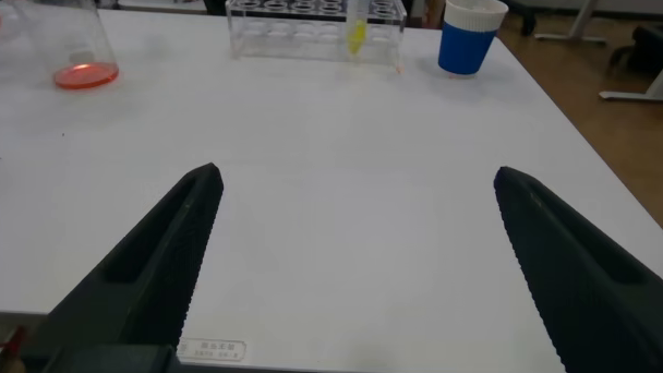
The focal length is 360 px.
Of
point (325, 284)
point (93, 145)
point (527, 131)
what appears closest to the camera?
point (325, 284)

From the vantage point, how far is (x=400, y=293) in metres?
0.244

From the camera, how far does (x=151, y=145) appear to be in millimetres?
354

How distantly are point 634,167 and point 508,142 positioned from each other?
164.4 cm

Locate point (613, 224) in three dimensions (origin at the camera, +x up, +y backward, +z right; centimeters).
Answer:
(-3.3, -30.3, 24.4)

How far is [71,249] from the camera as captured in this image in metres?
0.257

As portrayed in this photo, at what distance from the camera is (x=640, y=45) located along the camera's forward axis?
224.6cm

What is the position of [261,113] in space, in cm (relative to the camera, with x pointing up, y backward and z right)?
(8.3, -40.5, -8.0)

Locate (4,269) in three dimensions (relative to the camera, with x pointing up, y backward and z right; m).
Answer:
(-0.058, -0.243, -0.227)

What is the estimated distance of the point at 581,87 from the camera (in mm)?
2117

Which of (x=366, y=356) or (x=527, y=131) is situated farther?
(x=527, y=131)

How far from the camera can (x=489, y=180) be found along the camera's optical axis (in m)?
0.338

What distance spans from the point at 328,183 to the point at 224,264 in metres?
0.118

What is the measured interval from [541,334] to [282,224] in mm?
197

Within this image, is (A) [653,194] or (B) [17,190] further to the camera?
(A) [653,194]

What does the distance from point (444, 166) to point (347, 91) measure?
17.1 cm

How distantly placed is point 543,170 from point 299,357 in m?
0.298

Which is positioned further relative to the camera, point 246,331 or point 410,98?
point 410,98

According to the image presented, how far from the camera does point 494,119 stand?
42.0cm

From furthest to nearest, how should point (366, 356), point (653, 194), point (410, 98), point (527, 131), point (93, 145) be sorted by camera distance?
1. point (653, 194)
2. point (410, 98)
3. point (527, 131)
4. point (93, 145)
5. point (366, 356)

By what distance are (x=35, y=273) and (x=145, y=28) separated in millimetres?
472

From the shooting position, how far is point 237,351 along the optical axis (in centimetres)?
20.9

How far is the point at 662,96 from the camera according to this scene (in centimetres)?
197.9
